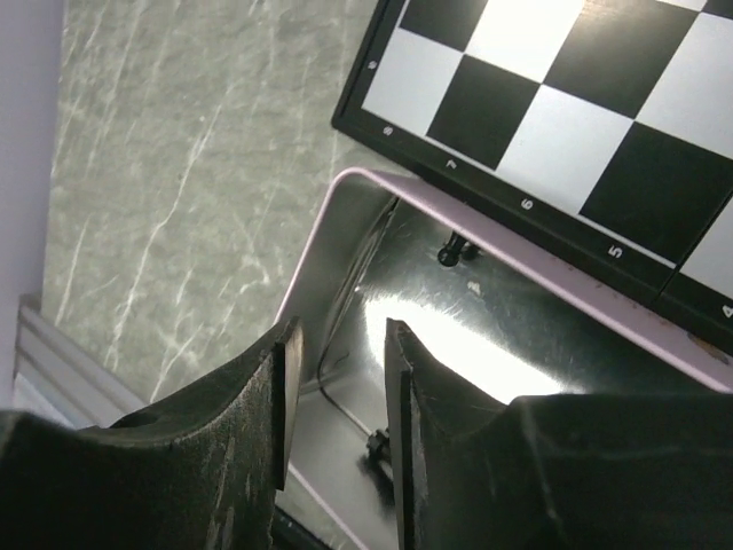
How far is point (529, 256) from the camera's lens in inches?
5.89

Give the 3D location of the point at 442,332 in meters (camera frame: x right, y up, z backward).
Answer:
(0.031, -0.023, -0.202)

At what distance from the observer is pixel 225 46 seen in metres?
0.273

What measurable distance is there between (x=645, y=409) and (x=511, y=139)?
0.149 metres

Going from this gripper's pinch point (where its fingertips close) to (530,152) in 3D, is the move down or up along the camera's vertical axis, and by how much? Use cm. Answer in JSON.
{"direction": "up", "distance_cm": 5.9}

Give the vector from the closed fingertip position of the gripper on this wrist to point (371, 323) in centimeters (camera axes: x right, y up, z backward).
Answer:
(0.9, -0.4, -7.2)

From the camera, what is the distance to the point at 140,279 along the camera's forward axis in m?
0.334

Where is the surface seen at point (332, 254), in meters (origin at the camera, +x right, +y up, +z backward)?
(-0.013, 0.008, -0.194)

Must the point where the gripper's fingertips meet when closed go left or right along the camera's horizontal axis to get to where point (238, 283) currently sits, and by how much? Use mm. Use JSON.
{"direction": "left", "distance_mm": 64}

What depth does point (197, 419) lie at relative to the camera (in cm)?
7.5

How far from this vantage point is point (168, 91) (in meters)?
0.304

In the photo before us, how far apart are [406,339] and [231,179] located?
187 mm

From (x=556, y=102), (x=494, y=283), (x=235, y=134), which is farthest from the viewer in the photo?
(x=235, y=134)

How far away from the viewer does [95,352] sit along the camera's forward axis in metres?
0.375

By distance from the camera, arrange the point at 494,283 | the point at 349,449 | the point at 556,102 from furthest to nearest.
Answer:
the point at 349,449 > the point at 494,283 > the point at 556,102

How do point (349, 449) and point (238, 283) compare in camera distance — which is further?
point (238, 283)

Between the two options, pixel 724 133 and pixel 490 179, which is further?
pixel 490 179

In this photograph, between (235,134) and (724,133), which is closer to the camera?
(724,133)

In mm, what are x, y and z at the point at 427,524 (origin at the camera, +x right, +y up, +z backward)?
(8, -31, -62)

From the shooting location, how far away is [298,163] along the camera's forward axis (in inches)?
9.70

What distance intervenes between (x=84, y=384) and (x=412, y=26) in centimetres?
35.6

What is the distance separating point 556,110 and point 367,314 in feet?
0.367

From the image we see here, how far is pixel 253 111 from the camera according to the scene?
26.2 cm

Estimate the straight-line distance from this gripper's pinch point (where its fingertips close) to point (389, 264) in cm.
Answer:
7.1

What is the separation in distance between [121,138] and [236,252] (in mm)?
140

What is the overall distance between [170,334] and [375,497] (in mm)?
184

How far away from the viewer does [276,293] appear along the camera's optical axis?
26.0 cm
